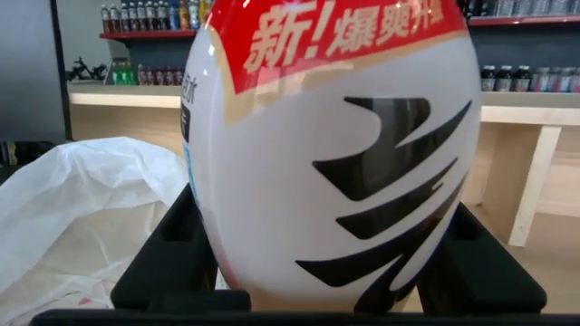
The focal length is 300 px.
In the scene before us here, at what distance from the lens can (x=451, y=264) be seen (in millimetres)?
72

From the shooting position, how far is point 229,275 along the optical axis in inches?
3.08

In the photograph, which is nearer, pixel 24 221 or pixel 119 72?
pixel 24 221

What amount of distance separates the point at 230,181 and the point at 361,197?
0.027 m

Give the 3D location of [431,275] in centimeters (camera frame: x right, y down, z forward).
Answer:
(3.9, 3.0, 8.1)

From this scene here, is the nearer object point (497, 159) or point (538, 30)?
point (497, 159)

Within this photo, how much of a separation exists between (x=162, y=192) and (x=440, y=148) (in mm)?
366

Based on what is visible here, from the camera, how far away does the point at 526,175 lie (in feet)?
1.133

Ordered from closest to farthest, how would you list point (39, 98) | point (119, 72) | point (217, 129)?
1. point (217, 129)
2. point (39, 98)
3. point (119, 72)

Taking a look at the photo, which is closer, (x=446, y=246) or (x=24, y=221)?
(x=446, y=246)

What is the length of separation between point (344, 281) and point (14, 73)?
668mm

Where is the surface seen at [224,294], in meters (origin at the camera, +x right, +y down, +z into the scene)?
(-0.014, 0.028, 0.063)

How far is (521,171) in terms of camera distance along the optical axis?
1.162 ft

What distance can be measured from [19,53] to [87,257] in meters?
0.389

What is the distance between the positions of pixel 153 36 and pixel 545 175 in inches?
80.07

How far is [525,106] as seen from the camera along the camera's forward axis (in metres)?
0.327

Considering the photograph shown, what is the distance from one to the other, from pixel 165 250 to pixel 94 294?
12.39 inches

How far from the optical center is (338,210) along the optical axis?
61 mm

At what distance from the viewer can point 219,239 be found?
72 mm

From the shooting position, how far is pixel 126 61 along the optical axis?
199.2 cm

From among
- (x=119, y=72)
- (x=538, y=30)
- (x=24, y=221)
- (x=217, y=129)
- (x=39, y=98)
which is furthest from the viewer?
(x=119, y=72)

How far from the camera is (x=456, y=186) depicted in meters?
0.066

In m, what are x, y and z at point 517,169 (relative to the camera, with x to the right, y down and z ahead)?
(0.284, 0.006, 0.366)
